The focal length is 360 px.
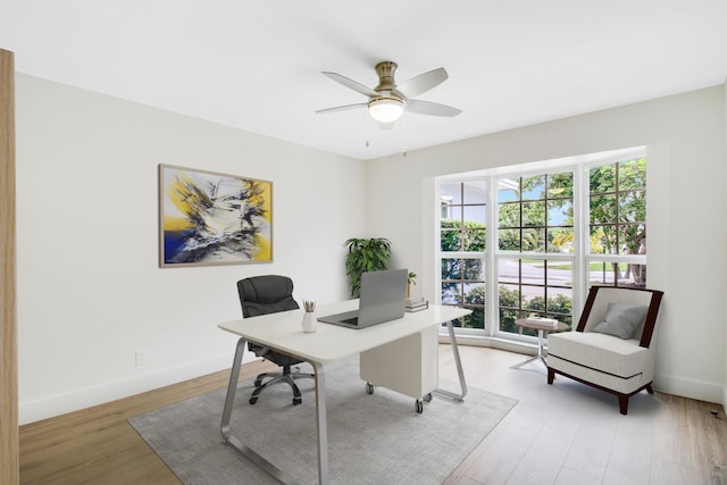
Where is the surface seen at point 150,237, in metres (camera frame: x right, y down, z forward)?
(-1.89, -0.04, 3.20)

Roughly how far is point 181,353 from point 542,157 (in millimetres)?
4043

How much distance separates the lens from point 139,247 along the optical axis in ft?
10.3

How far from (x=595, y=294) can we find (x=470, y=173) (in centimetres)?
186

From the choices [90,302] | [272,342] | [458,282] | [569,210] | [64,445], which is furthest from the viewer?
[458,282]

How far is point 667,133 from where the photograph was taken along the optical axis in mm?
3020

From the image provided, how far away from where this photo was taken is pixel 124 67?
2.49 metres

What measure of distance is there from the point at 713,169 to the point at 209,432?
4.23 m

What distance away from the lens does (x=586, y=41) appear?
217cm

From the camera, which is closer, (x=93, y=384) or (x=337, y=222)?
(x=93, y=384)

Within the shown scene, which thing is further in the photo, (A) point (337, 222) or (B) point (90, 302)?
(A) point (337, 222)

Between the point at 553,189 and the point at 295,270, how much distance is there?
123 inches

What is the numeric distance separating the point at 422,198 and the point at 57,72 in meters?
3.71

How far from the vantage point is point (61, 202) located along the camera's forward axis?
2730 mm

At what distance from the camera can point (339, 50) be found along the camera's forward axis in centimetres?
225

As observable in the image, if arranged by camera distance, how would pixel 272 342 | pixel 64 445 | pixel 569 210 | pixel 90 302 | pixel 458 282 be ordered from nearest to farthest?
pixel 272 342, pixel 64 445, pixel 90 302, pixel 569 210, pixel 458 282

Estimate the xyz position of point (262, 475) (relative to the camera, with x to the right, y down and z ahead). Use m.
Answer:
(-0.56, 1.30, 2.01)

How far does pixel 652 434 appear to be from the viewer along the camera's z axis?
93.7 inches

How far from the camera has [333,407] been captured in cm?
280

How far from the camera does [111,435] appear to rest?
243 centimetres

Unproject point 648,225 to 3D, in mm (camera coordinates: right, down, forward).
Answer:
(2502, -150, 3170)

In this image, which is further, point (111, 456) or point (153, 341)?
point (153, 341)

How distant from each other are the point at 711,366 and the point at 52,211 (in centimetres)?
523
